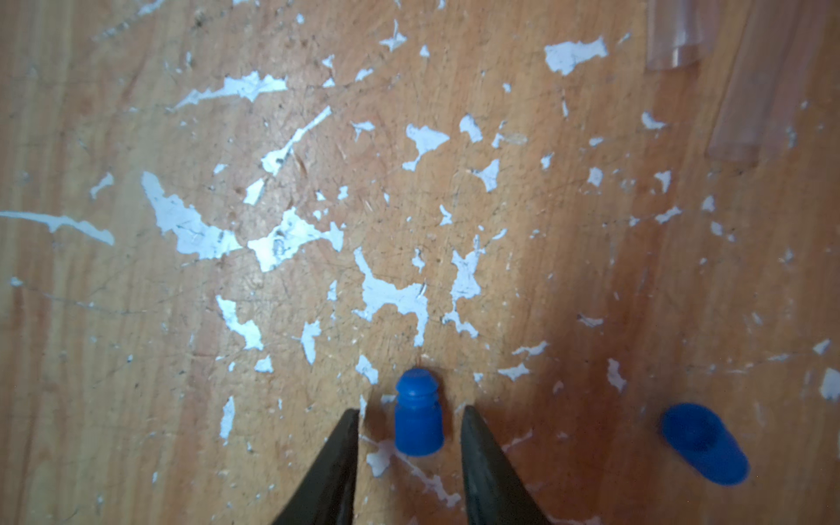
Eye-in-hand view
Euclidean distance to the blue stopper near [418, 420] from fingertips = 0.5 centimetres
